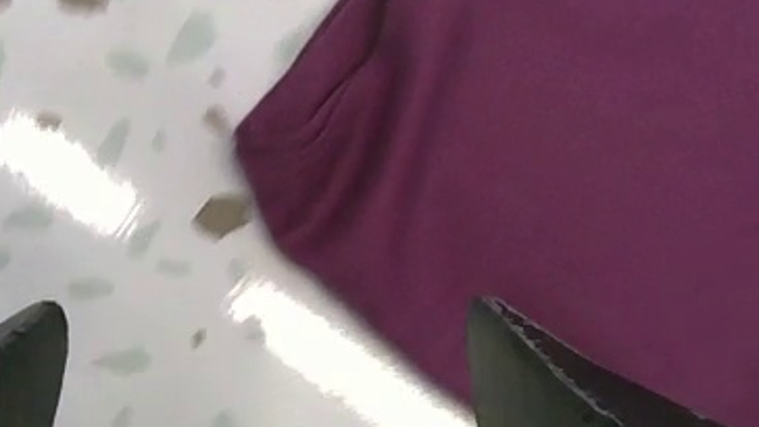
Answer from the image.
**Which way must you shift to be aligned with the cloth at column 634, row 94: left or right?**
Confirmed: right.

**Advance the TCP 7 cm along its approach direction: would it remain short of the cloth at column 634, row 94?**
yes

